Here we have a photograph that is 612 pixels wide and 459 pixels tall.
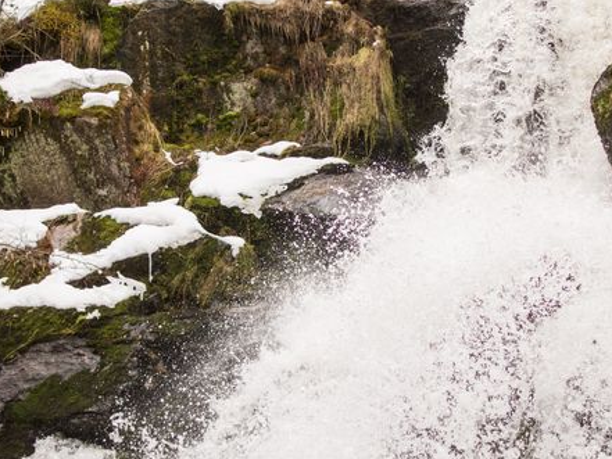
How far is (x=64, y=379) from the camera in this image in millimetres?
5408

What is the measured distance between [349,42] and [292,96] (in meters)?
0.85

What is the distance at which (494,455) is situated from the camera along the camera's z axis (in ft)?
15.8

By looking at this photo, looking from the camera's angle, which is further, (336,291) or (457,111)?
(457,111)

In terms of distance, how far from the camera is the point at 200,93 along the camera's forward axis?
27.5 feet

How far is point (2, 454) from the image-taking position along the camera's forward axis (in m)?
5.19

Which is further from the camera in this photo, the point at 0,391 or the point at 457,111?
the point at 457,111

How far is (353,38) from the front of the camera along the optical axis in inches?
328

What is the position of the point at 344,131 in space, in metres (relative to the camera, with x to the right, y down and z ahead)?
(0.39, -0.99, 7.77)

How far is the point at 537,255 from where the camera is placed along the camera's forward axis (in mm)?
5864

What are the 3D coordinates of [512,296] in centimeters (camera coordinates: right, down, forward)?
(148, 47, 557)

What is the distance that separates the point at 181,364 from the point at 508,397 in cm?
226

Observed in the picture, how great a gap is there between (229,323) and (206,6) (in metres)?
4.10

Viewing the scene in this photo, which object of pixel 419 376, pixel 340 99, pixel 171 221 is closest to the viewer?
pixel 419 376

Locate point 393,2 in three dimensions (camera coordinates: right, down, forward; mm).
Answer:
(984, -2560, 8581)

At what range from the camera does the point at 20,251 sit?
20.1 feet

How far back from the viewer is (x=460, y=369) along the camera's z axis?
17.2ft

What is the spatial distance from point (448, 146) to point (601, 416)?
368cm

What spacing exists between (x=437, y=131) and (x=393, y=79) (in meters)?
0.78

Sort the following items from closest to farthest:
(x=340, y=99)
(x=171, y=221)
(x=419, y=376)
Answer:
(x=419, y=376)
(x=171, y=221)
(x=340, y=99)

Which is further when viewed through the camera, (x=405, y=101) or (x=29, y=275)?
(x=405, y=101)

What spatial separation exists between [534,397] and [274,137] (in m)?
4.08

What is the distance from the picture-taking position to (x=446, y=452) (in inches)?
192
